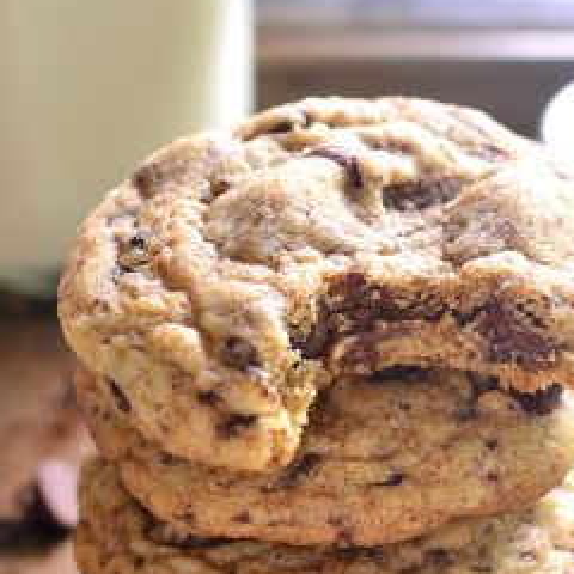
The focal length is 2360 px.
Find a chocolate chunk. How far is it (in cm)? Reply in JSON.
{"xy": [513, 336], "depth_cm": 33.4}
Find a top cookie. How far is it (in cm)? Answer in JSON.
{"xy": [338, 271], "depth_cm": 33.4}
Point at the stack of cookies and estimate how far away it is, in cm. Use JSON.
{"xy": [355, 493], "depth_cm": 33.7}
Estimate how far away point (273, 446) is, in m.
0.318
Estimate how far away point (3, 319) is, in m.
0.504
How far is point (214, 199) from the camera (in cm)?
35.2
